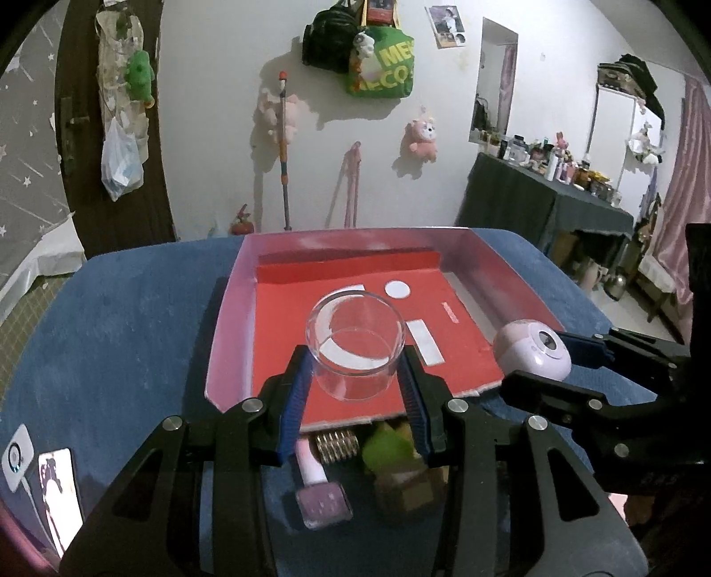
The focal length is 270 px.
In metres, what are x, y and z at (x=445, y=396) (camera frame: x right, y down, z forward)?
(0.033, 0.039, 0.086)

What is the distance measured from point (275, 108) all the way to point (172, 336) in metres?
1.20

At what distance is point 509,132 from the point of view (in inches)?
53.78

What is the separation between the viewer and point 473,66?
1.09 m

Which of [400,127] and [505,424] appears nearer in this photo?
[505,424]

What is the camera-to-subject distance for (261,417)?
0.07 m

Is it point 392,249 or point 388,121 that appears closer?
point 392,249

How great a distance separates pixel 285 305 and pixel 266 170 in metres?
1.23

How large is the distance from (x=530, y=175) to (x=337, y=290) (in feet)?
4.32

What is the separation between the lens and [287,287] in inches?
13.59

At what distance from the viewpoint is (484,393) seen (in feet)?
0.77

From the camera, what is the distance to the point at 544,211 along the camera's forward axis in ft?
3.37

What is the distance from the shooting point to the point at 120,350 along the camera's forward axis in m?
0.23

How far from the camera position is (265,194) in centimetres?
138.9

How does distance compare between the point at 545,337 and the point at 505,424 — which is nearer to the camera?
the point at 505,424

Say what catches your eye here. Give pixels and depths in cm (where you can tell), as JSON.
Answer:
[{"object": "clear glass cup", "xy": [356, 351]}, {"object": "blue cloth", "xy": [111, 337]}, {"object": "green toy", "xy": [386, 448], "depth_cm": 17.0}, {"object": "red-floored pink box", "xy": [285, 337], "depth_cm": 28.3}, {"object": "pink nail-polish bottle", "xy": [318, 488], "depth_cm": 15.0}, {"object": "phone", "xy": [56, 497]}]

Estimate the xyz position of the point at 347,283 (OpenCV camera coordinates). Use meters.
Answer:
(-0.006, 0.000, 0.362)

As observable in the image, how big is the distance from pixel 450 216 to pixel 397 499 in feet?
5.84
